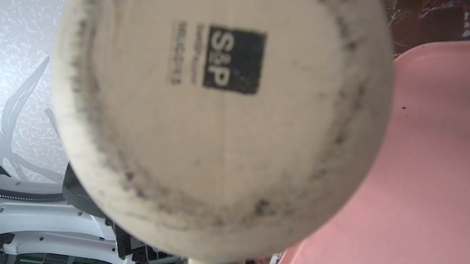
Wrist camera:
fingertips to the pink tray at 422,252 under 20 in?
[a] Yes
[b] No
[a]
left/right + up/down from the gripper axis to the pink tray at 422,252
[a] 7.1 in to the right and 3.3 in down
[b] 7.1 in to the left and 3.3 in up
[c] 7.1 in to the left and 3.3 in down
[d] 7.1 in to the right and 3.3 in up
[a]
